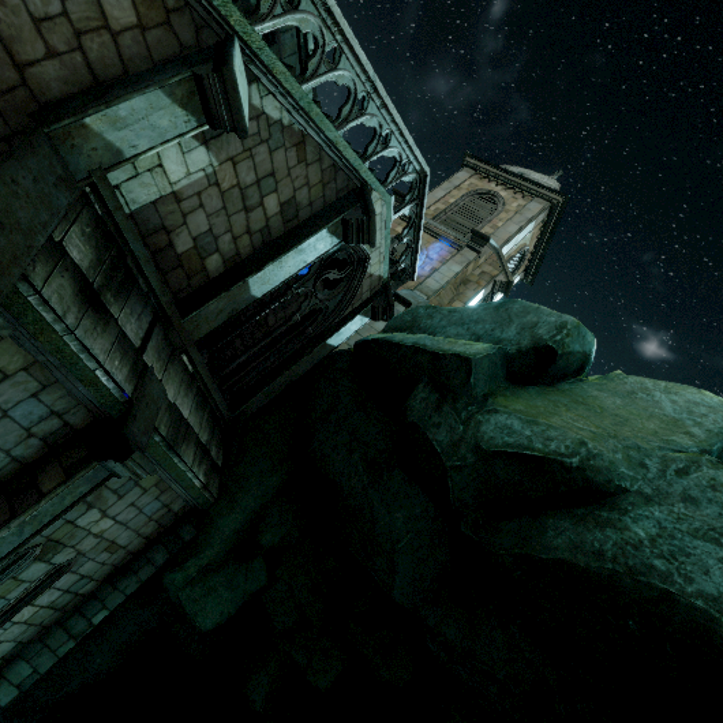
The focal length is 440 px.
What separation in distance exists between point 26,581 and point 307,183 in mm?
7772

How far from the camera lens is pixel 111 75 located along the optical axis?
4431mm

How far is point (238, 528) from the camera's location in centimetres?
910

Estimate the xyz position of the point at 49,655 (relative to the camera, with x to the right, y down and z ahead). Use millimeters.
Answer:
(-5552, 5199, 7776)

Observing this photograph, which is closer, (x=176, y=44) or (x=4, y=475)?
(x=176, y=44)

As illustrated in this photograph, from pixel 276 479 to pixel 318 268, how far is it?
183 inches

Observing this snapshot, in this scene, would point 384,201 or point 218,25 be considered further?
point 384,201

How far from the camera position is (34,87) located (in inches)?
159

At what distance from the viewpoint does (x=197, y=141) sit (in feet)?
18.3

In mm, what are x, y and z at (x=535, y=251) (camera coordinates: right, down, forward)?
(9105, -5847, 23129)

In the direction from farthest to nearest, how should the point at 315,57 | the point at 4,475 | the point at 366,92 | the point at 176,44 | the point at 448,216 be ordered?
the point at 448,216, the point at 366,92, the point at 315,57, the point at 4,475, the point at 176,44

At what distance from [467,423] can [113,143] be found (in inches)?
227

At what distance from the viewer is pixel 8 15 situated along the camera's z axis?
361 cm

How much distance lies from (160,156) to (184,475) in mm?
5281

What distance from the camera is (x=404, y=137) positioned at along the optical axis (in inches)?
334

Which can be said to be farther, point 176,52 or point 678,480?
point 678,480

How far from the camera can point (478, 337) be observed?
26.1ft

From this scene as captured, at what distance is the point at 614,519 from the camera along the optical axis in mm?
5338

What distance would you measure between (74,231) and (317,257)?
4463 mm

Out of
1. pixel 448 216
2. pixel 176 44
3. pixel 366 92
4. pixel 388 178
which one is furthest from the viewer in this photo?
pixel 448 216

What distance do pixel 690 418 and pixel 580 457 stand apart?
6.49 feet

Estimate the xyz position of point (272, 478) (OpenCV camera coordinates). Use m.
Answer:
(-1.94, 2.48, 9.43)

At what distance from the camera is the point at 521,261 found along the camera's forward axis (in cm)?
2257
